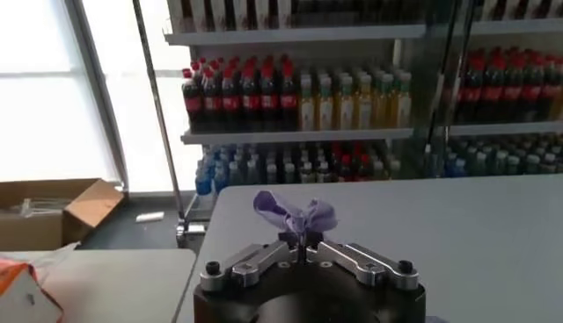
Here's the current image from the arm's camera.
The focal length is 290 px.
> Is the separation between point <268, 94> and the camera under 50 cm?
no
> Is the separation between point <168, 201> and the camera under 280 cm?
yes
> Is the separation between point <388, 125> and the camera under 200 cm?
yes
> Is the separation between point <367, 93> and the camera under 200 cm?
yes
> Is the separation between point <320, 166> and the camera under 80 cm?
no
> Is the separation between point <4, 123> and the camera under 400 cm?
yes
